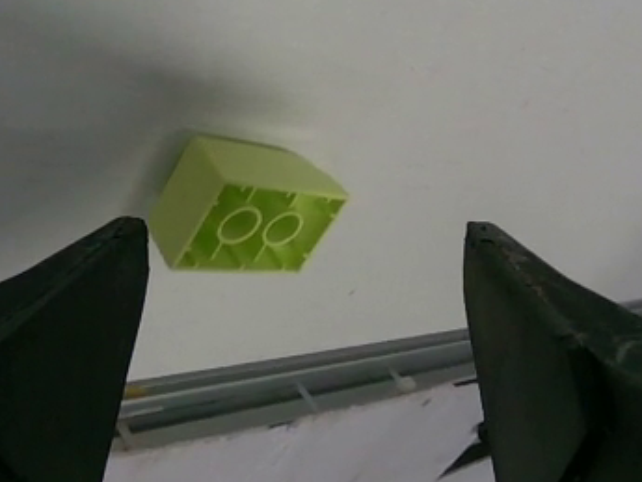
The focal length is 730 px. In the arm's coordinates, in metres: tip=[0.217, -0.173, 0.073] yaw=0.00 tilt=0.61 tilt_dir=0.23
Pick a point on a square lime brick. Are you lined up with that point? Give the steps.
Square lime brick: pixel (240, 207)
Spot straight below the gripper: (178, 88)
Offset right in the image ≈ 0.004 m
Offset up in the image ≈ -0.028 m
Image right, in the arm's axes = (cos(yaw), sin(yaw)) = (cos(0.00), sin(0.00)) = (1.000, 0.000)
Image up, in the arm's axes = (-sin(yaw), cos(yaw)) = (0.000, 1.000)
Move = offset right × image right + offset up × image up = 0.004 × (1.000, 0.000) + (-0.028) × (0.000, 1.000) = (0.004, -0.028) m
Goal = tip + move = (0.217, -0.173) + (0.004, -0.028) = (0.221, -0.201) m
Length of the move = √(0.004² + (-0.028)²) = 0.028 m
Lined up (within 0.02 m)? 0.028 ≥ 0.02, so no
